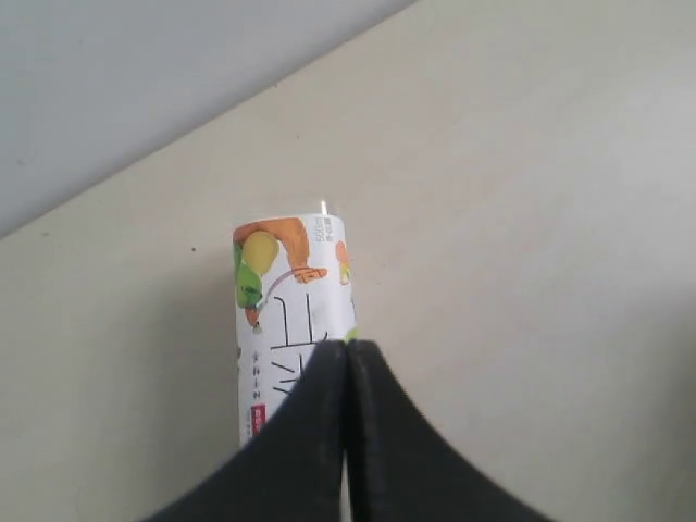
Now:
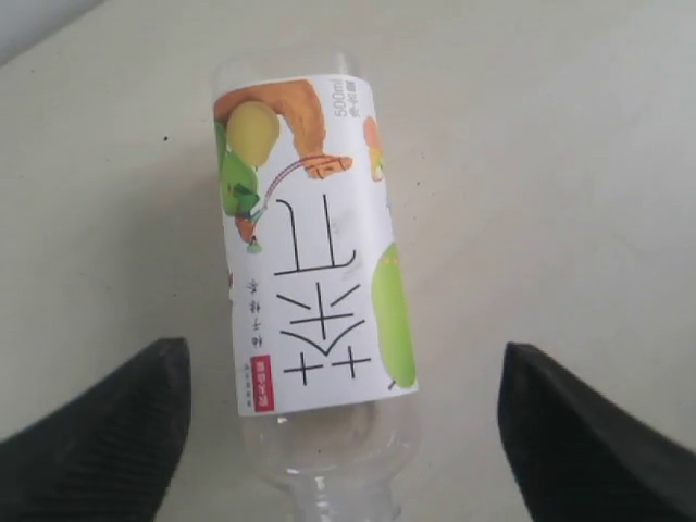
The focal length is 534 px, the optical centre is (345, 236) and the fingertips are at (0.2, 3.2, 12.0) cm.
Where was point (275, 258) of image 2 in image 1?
[272, 337]
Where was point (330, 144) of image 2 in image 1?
[312, 259]
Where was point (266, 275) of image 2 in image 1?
[265, 349]
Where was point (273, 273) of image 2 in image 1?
[270, 347]
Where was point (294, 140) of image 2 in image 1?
[287, 257]
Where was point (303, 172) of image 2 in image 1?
[293, 278]
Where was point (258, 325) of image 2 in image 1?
[257, 384]
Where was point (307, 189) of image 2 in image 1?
[295, 290]
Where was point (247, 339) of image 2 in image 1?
[249, 394]
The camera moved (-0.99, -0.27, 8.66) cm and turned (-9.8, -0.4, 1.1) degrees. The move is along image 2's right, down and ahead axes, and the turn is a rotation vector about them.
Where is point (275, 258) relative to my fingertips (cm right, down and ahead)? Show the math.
In image 1: (272, 337)
Lens distortion: small, but the point shifts too little to triangulate reliably
Estimated depth ≈ 17.3 cm
Right of the camera = (x - centre x) * depth / focal length = (275 - 345) * 17.3 / 534 = -2.3 cm
Down from the camera = (y - centre y) * depth / focal length = (258 - 236) * 17.3 / 534 = 0.7 cm
From the fingertips = (right, down, depth) - fingertips = (-2.3, 0.7, 17.3) - (0.2, 3.2, 12.0) = (-2.5, -2.5, 5.3) cm
Is that point where the fingertips would close? no
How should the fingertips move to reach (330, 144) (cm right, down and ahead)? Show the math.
In image 1: (312, 259)
Lens distortion: small
With the camera's turn undone = (312, 259) rotated by (9.8, 0.4, -1.1) degrees = (315, 168)
Disparity in y = 168 - 144 = 24 px
Pixels from centre = 168 - 236 = -68 px
Depth = (focal length * move down - pixels from centre * move ahead) / disparity = (534 * (-0.27) - (-68) * 8.66) / 24 = (-144.18 - (-588.88)) / 24 = 444.7 / 24 = 18.5 cm
Right of the camera = (x - centre x) * depth / focal length = (330 - 345) * 18.5 / 534 = -0.5 cm
Down from the camera = (y - centre y) * depth / focal length = (144 - 236) * 18.5 / 534 = -3.2 cm
From the fingertips = (right, down, depth) - fingertips = (-0.5, -3.2, 18.5) - (0.2, 3.2, 12.0) = (-0.7, -6.4, 6.5) cm
Is that point where the fingertips would close? no
